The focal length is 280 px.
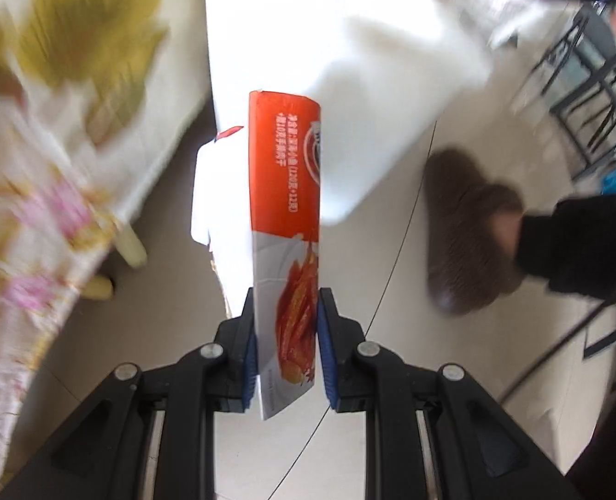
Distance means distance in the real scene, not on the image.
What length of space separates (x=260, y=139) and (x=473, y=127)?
2.254 feet

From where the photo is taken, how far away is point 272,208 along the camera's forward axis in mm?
78

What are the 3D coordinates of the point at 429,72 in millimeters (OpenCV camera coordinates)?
(66, -91, 117)

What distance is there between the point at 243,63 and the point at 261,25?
3.8 centimetres

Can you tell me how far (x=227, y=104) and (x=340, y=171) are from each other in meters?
0.114

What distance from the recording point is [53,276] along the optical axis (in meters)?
0.120

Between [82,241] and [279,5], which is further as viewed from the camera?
[82,241]

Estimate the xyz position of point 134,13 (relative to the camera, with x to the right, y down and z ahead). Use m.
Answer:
(-0.097, -0.133, 0.094)

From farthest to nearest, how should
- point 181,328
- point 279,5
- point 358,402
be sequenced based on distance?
point 181,328
point 279,5
point 358,402

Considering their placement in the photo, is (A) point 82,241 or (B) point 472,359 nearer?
(A) point 82,241

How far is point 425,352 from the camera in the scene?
340 millimetres

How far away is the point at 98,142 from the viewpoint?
122 mm

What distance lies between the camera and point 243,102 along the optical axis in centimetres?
19.5

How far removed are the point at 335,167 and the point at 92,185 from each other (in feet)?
0.629

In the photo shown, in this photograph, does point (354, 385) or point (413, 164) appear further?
point (413, 164)

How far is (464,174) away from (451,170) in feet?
0.075

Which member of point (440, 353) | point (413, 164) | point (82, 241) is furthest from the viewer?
point (413, 164)

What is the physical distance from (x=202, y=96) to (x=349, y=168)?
0.159m

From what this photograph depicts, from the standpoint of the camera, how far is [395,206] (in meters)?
0.400

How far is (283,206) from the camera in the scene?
80 mm

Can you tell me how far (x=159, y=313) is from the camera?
10.65 inches

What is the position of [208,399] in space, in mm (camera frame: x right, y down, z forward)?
(-25, 39, 63)

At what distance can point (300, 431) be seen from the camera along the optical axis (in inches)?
10.61
